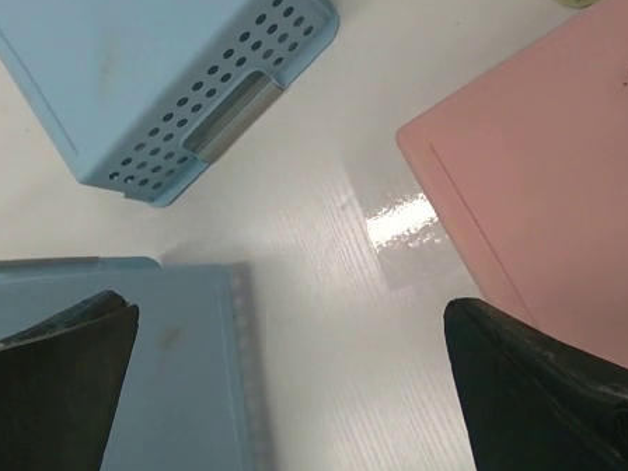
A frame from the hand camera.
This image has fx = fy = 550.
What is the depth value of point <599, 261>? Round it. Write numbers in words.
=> Twenty-six centimetres.
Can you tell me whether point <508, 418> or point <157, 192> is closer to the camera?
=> Point <508, 418>.
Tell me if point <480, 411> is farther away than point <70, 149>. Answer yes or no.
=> No.
